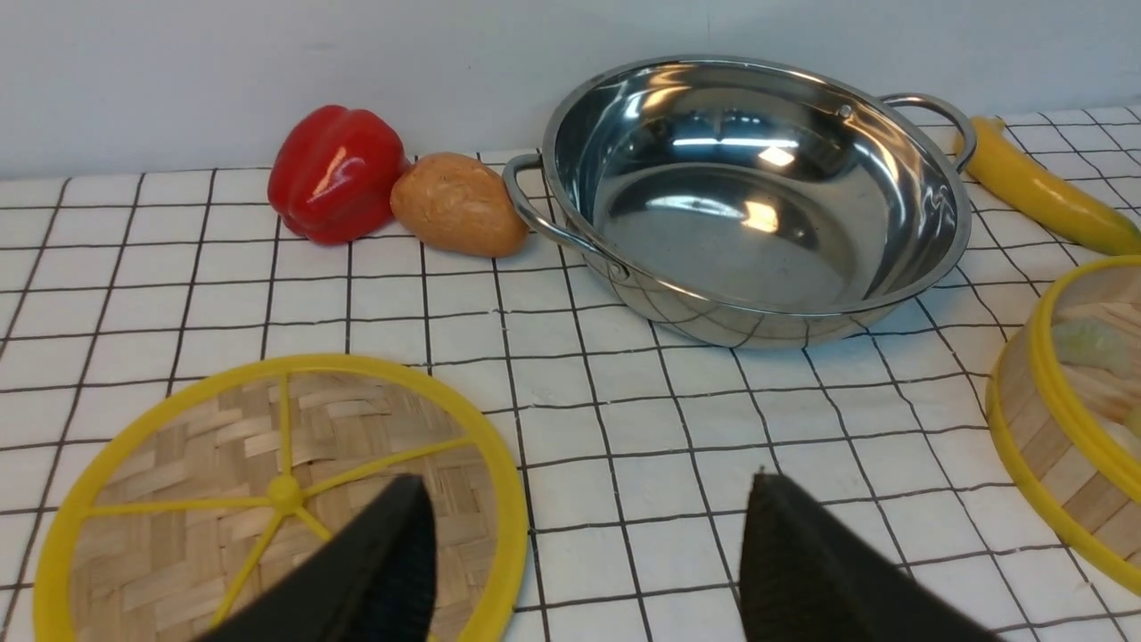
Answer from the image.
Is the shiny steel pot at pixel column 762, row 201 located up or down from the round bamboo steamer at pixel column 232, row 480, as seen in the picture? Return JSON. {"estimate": "up"}
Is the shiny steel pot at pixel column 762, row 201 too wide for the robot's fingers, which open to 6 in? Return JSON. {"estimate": true}
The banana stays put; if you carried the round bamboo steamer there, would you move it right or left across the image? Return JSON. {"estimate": "right"}
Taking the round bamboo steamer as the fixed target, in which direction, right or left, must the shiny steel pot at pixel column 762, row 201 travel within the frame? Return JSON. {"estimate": "left"}
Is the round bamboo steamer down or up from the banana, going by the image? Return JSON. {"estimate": "down"}
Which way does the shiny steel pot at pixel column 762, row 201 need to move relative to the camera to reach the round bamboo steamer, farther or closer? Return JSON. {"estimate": "closer"}
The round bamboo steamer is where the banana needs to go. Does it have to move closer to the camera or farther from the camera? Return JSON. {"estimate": "closer"}
